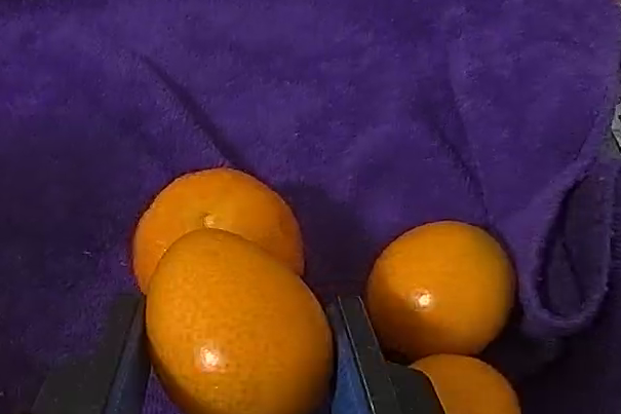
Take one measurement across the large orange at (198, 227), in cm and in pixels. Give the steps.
Actual size ≈ 3.8 cm
Edge pixels: (134, 234), (294, 217)
Apparent size = √((294 - 134)² + (234 - 217)²) = 161 px
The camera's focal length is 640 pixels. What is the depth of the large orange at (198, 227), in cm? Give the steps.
Distance from the camera = focal length × actual size / apparent size = 640 × 3.8 / 161 = 15.1 cm
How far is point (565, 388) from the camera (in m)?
0.123
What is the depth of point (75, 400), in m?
0.084
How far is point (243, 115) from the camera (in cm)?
19.8
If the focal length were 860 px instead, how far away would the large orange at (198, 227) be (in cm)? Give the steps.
Distance from the camera = focal length × actual size / apparent size = 860 × 3.8 / 161 = 20.3 cm
